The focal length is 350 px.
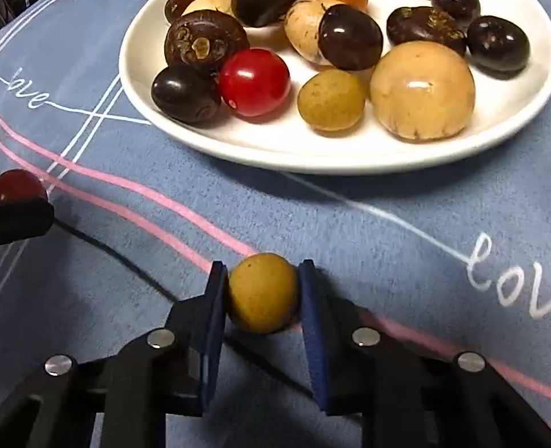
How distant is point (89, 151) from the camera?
184mm

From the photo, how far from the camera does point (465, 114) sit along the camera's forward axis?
0.116 m

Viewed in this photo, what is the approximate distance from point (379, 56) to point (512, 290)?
0.110 meters

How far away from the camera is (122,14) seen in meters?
0.251

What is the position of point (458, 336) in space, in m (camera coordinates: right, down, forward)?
(0.064, 0.041, 0.106)

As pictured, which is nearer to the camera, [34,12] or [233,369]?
[233,369]

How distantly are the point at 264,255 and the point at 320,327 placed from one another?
0.038 meters

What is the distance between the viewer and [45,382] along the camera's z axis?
0.059 m

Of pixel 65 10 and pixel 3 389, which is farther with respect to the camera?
pixel 65 10

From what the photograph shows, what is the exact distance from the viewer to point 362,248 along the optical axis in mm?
129

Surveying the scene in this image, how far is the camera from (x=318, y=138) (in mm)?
148

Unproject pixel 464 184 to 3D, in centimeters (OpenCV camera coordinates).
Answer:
(8.0, -1.5, 13.2)

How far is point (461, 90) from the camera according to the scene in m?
0.112

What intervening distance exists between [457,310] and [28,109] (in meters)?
0.313

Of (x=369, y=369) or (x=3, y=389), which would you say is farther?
(x=3, y=389)

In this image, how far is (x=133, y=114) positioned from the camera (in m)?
0.188

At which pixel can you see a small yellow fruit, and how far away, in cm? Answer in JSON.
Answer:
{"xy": [262, 293], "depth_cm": 10.9}

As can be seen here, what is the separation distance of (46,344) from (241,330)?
0.098 meters
